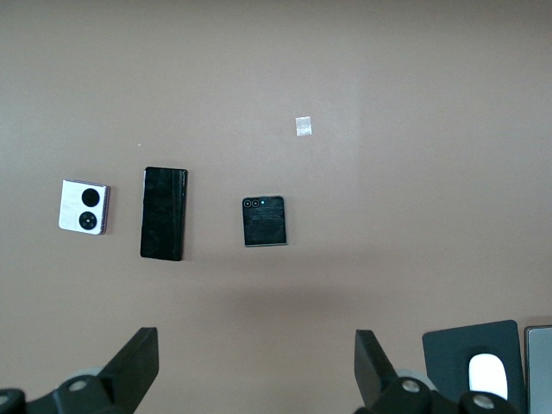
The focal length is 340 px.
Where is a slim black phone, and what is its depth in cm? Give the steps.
Pixel: (166, 185)
Opposite edges: (161, 259), (166, 168)
Span in the image = √((166 - 161)² + (259 - 168)²) = 91 px
Physical span ≈ 15.5 cm
Distance from the camera = focal length · physical span / span in the image = 340 · 15.5 / 91 = 57.9 cm
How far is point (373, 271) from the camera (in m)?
0.57
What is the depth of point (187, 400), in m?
0.61
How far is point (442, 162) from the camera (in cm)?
55.2
